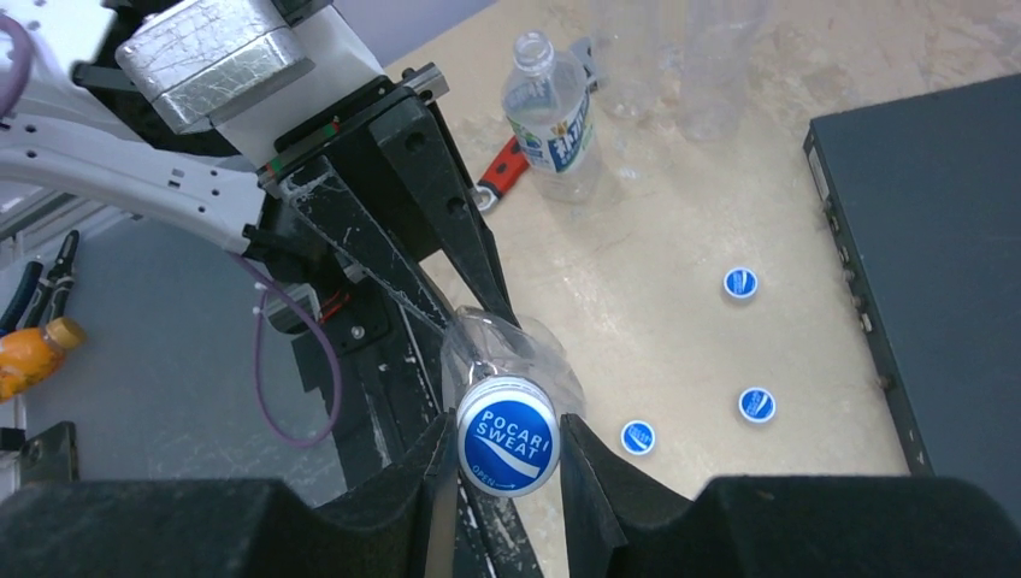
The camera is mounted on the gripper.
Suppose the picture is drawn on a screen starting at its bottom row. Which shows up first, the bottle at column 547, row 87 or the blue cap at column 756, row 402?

The blue cap

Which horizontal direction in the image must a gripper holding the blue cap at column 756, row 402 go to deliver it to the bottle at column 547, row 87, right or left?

Left

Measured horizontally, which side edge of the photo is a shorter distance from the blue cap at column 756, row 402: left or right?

Right

